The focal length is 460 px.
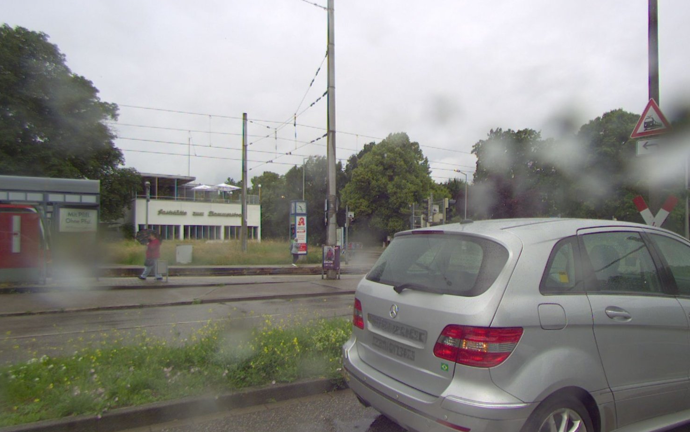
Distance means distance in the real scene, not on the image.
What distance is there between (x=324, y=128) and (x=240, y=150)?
13.6 meters

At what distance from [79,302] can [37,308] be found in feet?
2.85

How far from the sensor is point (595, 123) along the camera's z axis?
32.0 feet

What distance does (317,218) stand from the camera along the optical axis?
79.7m

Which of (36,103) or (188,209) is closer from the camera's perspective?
(36,103)

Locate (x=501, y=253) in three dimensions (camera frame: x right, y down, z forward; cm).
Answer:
(89, 21, 256)

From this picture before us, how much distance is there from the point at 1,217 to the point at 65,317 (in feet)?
10.5

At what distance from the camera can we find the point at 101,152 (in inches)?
1731

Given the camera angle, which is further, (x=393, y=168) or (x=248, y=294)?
(x=393, y=168)

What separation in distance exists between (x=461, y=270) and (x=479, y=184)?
184 ft

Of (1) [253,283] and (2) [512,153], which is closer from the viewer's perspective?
(1) [253,283]

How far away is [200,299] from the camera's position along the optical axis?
12.5m

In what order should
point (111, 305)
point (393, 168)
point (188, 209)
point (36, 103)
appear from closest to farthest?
point (111, 305), point (36, 103), point (188, 209), point (393, 168)

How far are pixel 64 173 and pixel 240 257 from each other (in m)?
21.7

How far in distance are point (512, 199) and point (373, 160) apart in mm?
20406

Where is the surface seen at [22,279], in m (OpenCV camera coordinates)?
(-9.13, 1.76, 13.83)

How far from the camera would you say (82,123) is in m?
43.0

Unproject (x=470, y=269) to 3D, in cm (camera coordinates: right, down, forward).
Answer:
(74, 30, 267)

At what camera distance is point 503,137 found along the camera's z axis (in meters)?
78.0

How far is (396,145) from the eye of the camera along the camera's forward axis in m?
65.4

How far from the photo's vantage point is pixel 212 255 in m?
27.3

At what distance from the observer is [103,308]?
37.2 feet

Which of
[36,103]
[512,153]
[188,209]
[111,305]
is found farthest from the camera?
[512,153]
